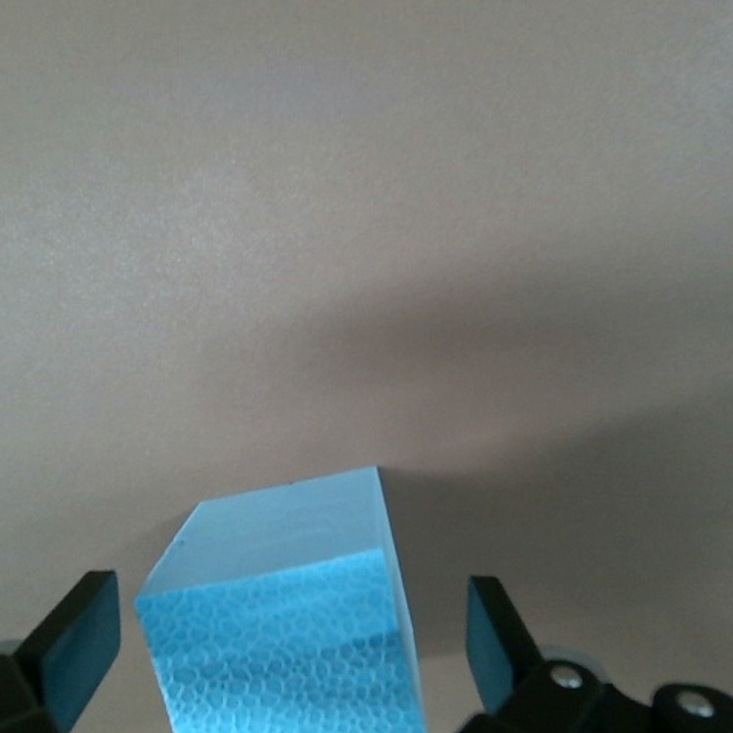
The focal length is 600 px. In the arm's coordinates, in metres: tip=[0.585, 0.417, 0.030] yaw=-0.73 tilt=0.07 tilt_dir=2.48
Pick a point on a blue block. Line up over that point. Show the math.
Blue block: pixel (288, 630)
Going straight down, the gripper lands at: (298, 587)
Gap right in the picture ≈ 0.002 m
Gap up in the picture ≈ 0.004 m
Picture right, in the arm's axes = (cos(yaw), sin(yaw)) = (cos(-0.73), sin(-0.73)) = (0.745, -0.667)
Picture up, in the arm's axes = (-sin(yaw), cos(yaw)) = (0.667, 0.745)
Move = gap right × picture right + gap up × picture up = 0.002 × (0.745, -0.667) + 0.004 × (0.667, 0.745) = (0.004, 0.002) m
New position = tip + move = (0.585, 0.417) + (0.004, 0.002) = (0.589, 0.419) m
Length of the move = √(0.004² + 0.002²) = 0.004 m
Lined up before moving (within 0.02 m)? 0.004 < 0.02, so yes
